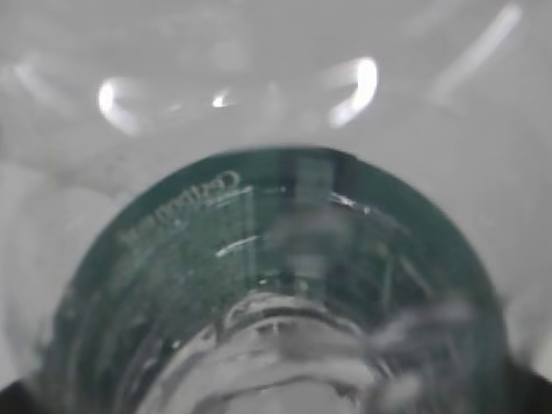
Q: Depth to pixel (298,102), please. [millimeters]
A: 458 millimeters
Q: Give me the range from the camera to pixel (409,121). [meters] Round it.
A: 0.45 meters
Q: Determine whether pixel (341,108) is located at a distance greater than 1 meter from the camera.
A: No
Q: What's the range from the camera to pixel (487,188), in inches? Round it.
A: 18 inches
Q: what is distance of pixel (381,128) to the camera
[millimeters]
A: 461 millimeters
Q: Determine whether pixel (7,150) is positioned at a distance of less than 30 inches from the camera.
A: Yes
